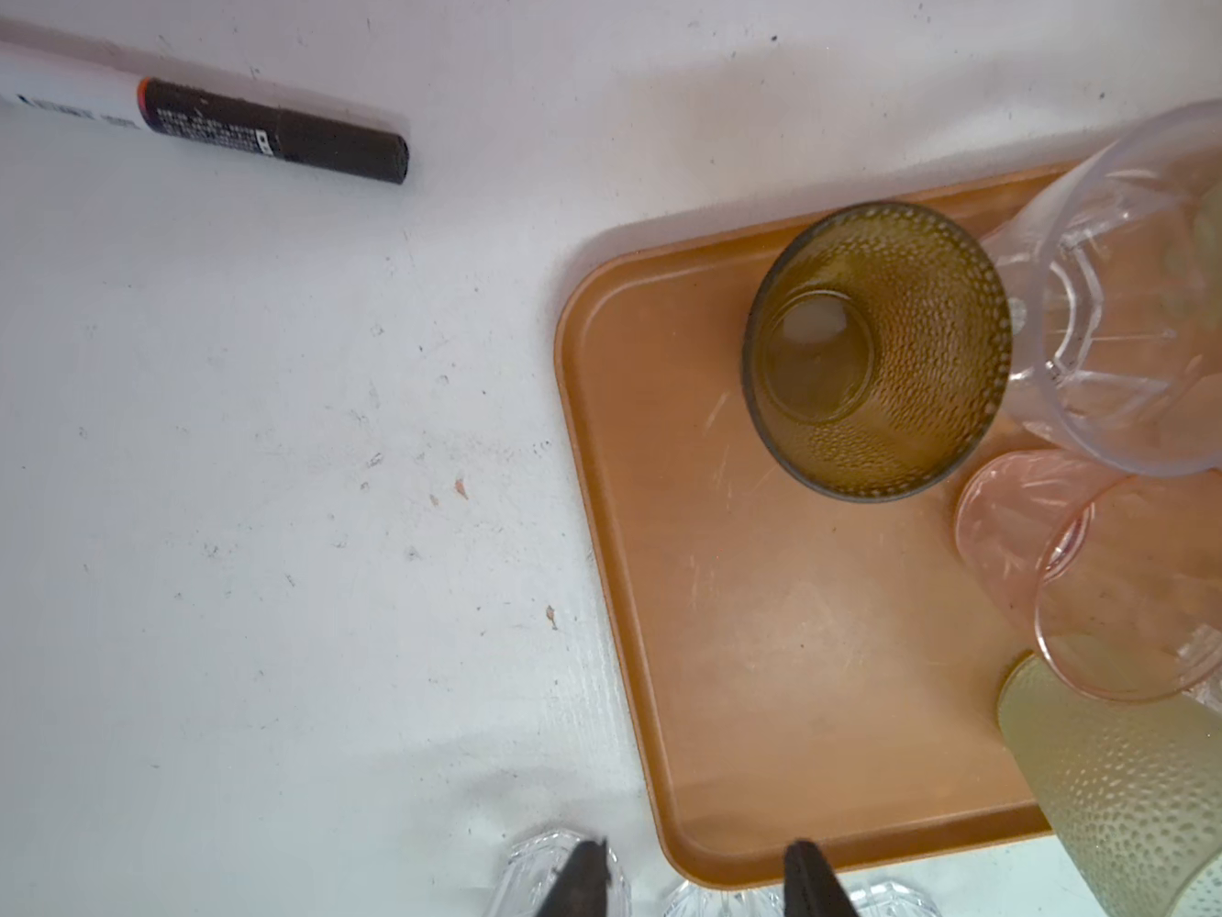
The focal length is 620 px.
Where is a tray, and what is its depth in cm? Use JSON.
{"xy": [815, 646], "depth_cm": 27.4}
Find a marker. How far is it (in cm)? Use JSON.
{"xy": [7, 72], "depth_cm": 19.9}
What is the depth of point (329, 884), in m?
0.304
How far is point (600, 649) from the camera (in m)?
0.275
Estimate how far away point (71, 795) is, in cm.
28.7
